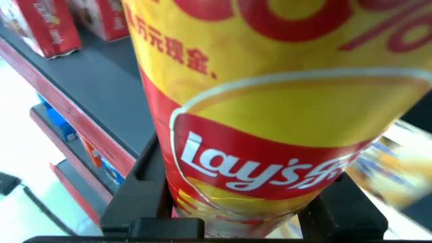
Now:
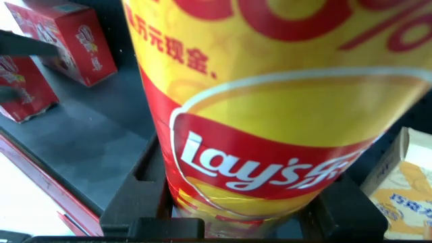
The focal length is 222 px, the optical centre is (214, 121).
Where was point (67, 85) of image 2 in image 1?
[88, 37]
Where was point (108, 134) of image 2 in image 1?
[121, 81]
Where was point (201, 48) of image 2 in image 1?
moved
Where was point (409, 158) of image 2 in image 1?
hidden
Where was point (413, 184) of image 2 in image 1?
hidden
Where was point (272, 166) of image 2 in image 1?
on the gripper
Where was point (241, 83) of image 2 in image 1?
moved
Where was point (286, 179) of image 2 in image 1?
on the gripper
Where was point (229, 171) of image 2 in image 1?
on the gripper
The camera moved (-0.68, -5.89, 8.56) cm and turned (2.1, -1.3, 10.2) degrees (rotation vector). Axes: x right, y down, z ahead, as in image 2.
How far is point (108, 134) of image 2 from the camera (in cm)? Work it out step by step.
Match in image 1: (121, 81)
Lens distortion: small
Corrected for the turn = (121, 81) rotated by (-2.1, 1.3, -10.2) degrees = (122, 106)
Shift in y = 106 - 134 = -28 px
Pixels from centre = 106 - 121 = -15 px
Depth = (focal length · move down - pixels from centre · move ahead) / shift = (222 · (-5.89) - (-15) · 8.56) / (-28) = (-1307.58 - (-128.4)) / (-28) = -1179.18 / (-28) = 42.1 cm
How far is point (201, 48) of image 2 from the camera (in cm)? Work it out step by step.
Match in image 1: it moved, so can't triangulate
Estimated depth ≈ 3.5 cm
